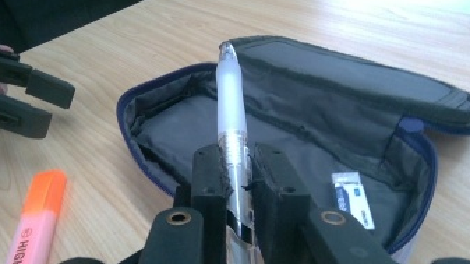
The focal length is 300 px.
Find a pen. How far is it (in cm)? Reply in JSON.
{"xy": [230, 95], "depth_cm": 11.1}
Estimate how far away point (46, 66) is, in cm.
39.7
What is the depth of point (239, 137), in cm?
9.7
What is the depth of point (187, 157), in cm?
23.5
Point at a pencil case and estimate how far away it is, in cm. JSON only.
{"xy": [363, 116], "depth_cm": 21.5}
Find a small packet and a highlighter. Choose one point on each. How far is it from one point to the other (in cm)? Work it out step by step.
Small packet: at (353, 197), depth ≈ 18.4 cm
Highlighter: at (31, 236), depth ≈ 20.0 cm
Offset across the image ≈ 20.8 cm
Depth offset = 20.0 − 18.4 = 1.6 cm
Total distance = √(offset across the image² + depth offset²) = √(20.8² + 1.6²) = 20.9 cm
